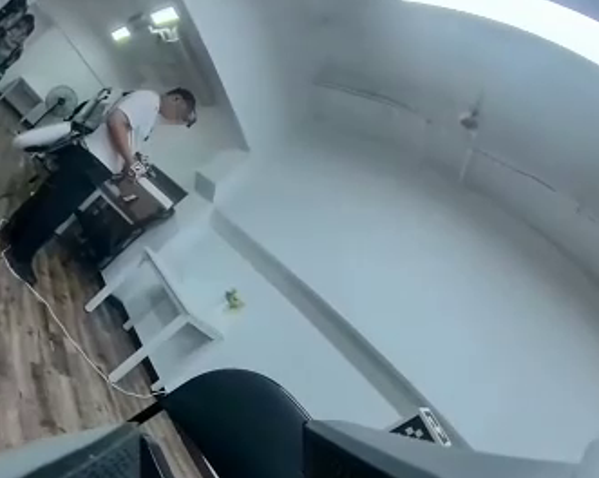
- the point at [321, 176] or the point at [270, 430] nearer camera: the point at [270, 430]
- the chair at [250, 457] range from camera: 0.34 m
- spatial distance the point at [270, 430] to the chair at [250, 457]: 0.06 m
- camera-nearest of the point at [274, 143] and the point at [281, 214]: the point at [281, 214]
